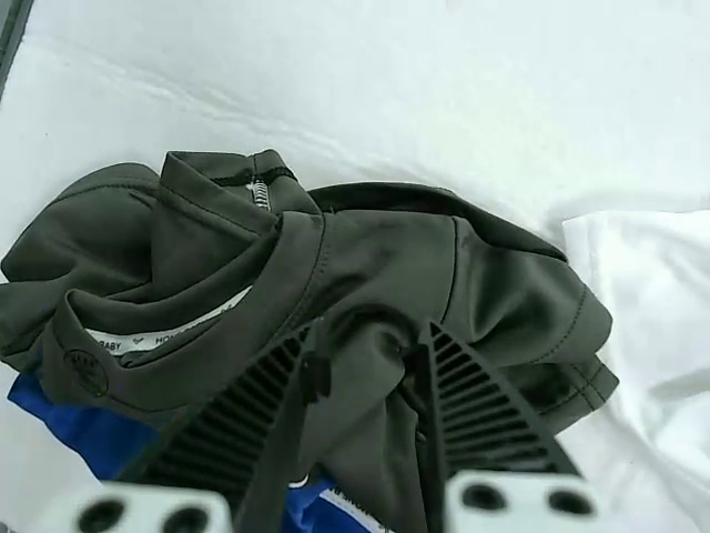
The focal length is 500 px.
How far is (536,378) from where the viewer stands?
0.751 feet

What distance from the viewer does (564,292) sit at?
20.9cm

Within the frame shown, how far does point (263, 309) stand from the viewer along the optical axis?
19.5cm

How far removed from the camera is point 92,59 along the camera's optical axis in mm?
288

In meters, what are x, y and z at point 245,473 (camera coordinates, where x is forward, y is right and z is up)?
(0.085, -0.018, -0.035)

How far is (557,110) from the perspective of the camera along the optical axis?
0.236m

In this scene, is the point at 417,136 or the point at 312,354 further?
the point at 417,136

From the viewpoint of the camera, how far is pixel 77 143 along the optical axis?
0.957 ft

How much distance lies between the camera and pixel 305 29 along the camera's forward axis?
26.1 cm

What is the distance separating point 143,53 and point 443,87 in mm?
168

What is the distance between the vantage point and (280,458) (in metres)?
0.099

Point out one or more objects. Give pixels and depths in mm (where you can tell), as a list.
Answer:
- dark grey shirt (366, 255)
- blue shirt (77, 429): 229 mm

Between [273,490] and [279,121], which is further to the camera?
[279,121]

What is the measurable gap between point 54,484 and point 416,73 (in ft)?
1.028

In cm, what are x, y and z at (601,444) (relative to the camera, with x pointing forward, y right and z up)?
(23.5, 11.5, -8.3)

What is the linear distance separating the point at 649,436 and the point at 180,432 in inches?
8.79

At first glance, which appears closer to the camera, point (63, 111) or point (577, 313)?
point (577, 313)

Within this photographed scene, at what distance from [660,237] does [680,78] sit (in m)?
0.071
